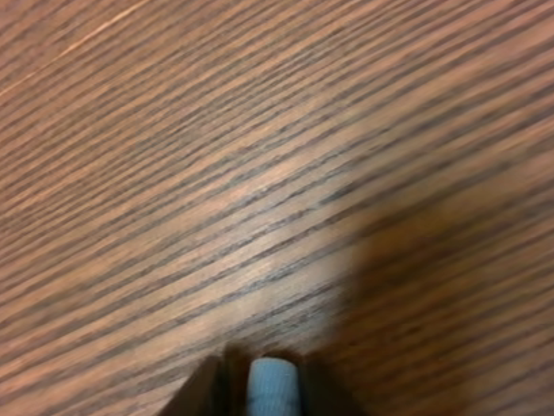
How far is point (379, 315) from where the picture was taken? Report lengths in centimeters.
9.6
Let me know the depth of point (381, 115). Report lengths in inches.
4.0
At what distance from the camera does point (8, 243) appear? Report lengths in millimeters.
114
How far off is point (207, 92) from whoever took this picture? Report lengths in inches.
4.3
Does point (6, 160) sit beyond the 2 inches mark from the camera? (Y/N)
Y
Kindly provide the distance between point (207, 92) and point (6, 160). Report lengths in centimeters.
5.9
